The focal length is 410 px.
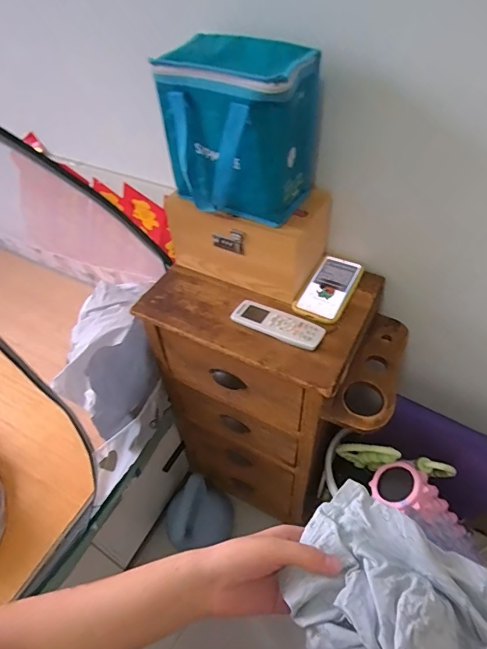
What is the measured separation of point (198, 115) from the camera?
598 mm

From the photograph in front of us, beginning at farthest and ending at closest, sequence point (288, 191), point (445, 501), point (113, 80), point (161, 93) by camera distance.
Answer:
point (113, 80) > point (445, 501) > point (288, 191) > point (161, 93)

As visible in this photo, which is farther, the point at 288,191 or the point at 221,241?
the point at 221,241

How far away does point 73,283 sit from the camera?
1489 millimetres

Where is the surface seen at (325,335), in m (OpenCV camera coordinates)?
(0.140, 0.020, 0.708)

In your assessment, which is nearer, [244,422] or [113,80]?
[244,422]

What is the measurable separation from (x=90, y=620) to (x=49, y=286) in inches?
52.38

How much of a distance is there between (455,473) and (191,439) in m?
0.672

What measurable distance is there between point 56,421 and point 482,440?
100.4 cm

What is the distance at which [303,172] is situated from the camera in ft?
2.257

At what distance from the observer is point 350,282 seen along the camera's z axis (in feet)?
2.523

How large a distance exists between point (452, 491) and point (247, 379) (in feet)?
1.696

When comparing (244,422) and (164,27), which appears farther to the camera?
(164,27)

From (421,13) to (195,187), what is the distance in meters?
0.432

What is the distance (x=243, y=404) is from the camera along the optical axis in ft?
2.757

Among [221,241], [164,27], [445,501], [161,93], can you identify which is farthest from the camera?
[164,27]

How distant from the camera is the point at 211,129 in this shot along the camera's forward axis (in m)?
0.600

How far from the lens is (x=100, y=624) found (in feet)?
1.056

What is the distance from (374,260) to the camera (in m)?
0.802

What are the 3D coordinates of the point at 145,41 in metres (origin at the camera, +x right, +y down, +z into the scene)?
(-0.258, -0.747, 1.085)

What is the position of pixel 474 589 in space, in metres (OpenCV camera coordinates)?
(0.176, 0.202, 0.314)

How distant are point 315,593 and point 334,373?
1.200 feet

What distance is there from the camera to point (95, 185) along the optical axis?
100.9cm
